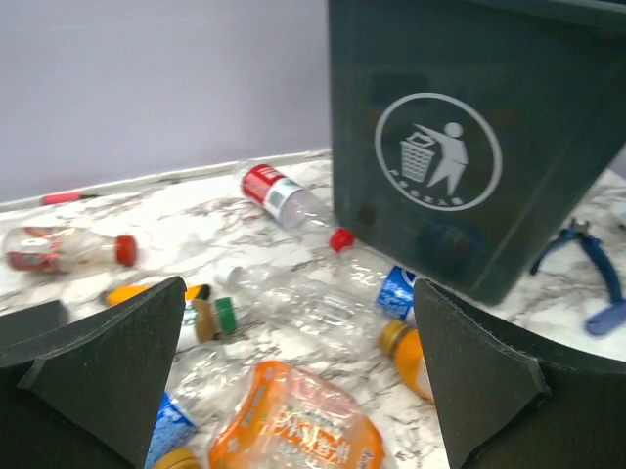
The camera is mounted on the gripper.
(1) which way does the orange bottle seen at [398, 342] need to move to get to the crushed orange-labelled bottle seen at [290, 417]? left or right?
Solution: left
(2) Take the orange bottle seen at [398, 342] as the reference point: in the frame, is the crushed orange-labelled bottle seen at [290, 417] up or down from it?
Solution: down
